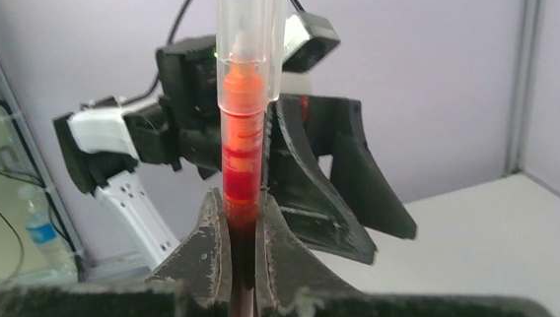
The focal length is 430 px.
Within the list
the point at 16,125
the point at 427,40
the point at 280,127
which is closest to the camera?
the point at 280,127

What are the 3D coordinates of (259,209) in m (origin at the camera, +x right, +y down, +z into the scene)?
(-0.006, 0.014, 0.122)

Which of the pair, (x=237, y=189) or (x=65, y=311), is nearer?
(x=65, y=311)

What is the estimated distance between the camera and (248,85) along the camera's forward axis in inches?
3.56

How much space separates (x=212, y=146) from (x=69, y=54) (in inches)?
19.83

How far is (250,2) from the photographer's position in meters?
0.081

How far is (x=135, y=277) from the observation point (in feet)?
2.905

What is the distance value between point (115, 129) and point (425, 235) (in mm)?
649

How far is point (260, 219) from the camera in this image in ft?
0.374

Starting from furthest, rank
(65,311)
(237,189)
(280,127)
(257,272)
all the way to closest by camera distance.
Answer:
1. (280,127)
2. (237,189)
3. (257,272)
4. (65,311)

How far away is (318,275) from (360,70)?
837mm

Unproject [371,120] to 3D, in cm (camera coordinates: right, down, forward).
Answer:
(19.5, -8.2, 93.6)

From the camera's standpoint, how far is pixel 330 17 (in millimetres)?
816

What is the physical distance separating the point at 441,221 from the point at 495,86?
0.330 meters

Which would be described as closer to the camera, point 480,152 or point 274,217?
point 274,217

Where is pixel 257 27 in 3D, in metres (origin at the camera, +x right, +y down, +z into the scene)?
(-0.005, -0.026, 0.084)

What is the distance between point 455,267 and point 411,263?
7.5 cm

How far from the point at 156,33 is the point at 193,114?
0.439 meters

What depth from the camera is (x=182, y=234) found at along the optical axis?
0.957m

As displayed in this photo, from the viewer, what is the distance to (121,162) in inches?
24.13

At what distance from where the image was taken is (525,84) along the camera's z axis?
0.958 metres

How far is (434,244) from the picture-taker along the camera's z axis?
2.774 ft

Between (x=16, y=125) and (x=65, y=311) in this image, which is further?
(x=16, y=125)
